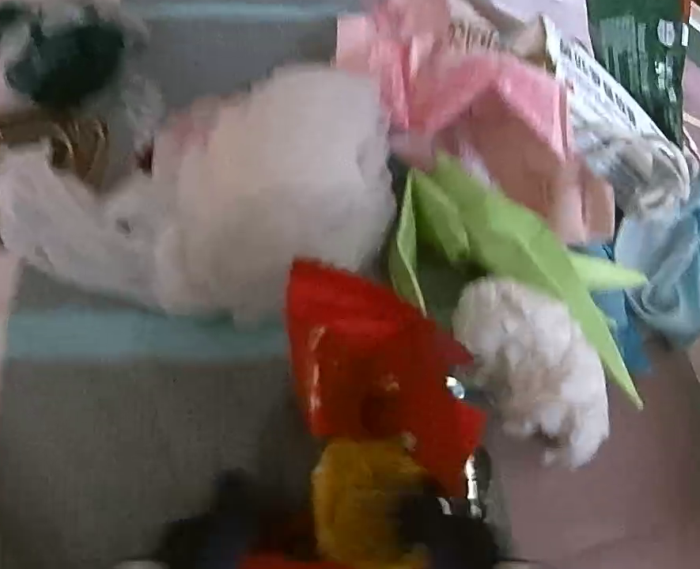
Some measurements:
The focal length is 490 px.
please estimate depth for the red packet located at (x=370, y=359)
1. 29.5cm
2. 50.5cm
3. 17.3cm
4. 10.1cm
4.
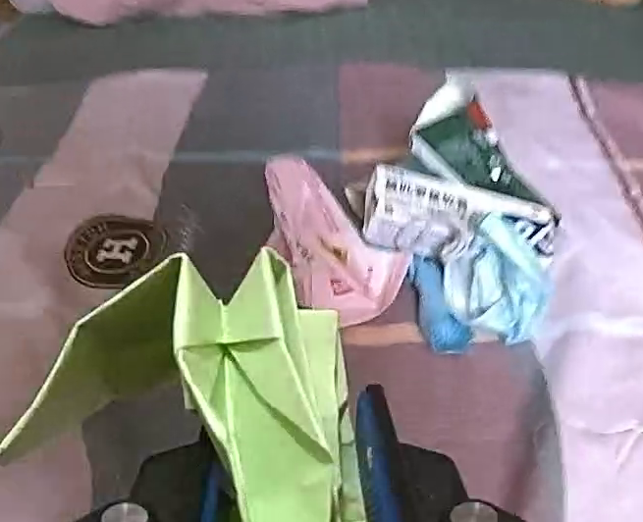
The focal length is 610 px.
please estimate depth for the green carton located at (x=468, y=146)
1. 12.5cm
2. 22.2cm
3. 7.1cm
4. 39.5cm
4.
